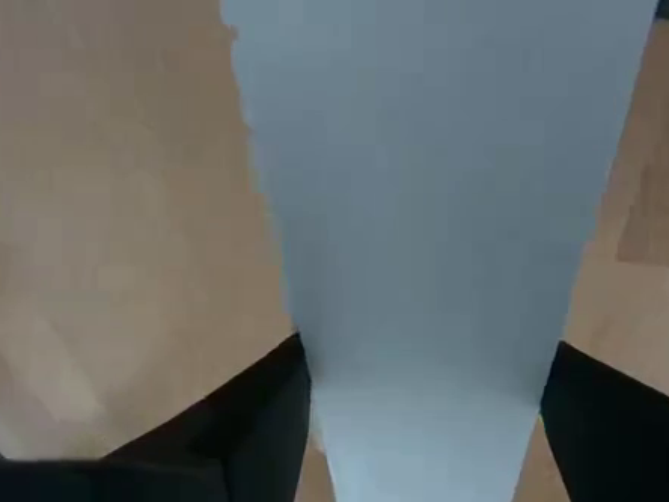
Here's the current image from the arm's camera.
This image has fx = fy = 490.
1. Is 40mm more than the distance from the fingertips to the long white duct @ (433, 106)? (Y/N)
N.
